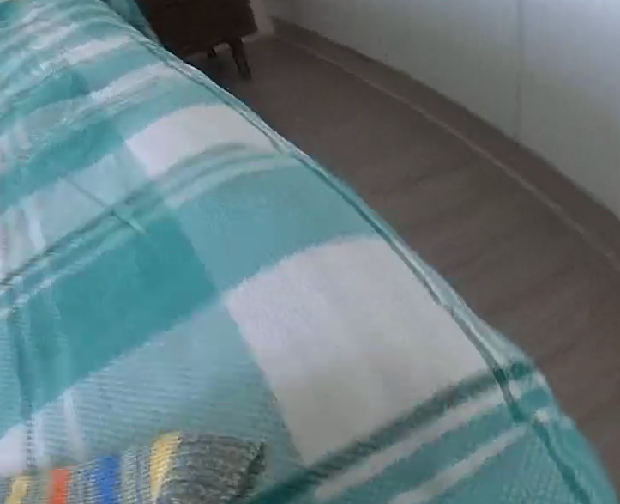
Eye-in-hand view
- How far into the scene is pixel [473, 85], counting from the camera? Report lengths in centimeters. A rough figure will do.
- 107 centimeters.
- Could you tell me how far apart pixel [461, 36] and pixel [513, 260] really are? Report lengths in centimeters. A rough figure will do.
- 47 centimeters.
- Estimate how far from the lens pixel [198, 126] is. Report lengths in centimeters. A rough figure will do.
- 31 centimeters.
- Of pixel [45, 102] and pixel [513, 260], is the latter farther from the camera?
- Yes.
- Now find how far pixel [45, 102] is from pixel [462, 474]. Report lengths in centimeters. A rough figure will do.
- 48 centimeters.
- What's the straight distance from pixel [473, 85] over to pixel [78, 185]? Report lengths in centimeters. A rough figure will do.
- 98 centimeters.
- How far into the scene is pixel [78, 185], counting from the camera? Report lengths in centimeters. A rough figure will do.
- 30 centimeters.
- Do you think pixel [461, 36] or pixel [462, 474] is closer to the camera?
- Pixel [462, 474].
